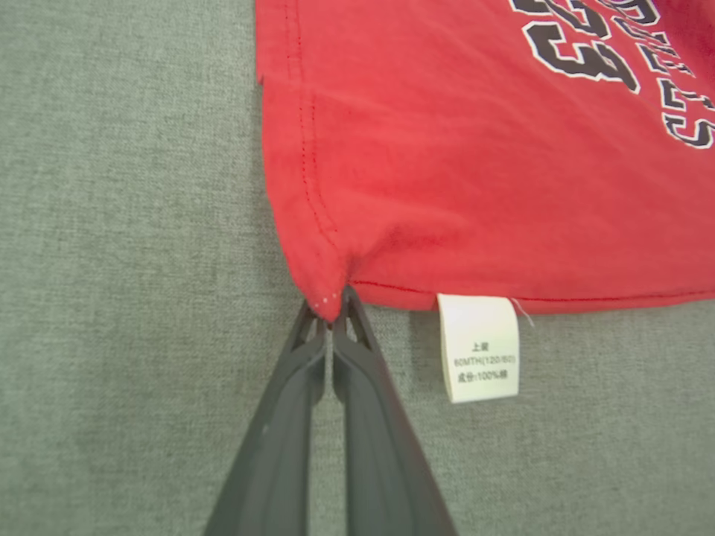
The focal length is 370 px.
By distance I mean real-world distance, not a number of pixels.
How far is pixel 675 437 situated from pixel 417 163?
0.490 ft

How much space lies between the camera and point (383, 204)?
0.396 feet

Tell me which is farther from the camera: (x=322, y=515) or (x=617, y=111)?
(x=617, y=111)

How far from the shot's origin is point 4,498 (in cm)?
7.9

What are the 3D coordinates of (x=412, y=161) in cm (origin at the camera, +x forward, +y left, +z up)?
(13.3, -2.0, 3.9)

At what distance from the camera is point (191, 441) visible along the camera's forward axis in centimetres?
9.5

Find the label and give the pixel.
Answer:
(480,347)

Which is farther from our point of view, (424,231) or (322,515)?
(424,231)

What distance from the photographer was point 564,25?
19.7cm

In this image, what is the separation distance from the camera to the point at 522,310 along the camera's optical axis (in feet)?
0.445

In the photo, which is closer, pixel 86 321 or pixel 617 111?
pixel 86 321

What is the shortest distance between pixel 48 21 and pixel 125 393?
13.0 cm

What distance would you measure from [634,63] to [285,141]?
21.3 cm

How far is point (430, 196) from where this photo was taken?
0.431 feet

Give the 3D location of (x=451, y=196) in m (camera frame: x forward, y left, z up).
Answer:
(0.135, -0.034, 0.026)

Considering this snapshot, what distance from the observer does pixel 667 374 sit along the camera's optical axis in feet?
0.509

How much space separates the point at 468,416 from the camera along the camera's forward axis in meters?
0.121

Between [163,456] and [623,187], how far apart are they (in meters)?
0.203
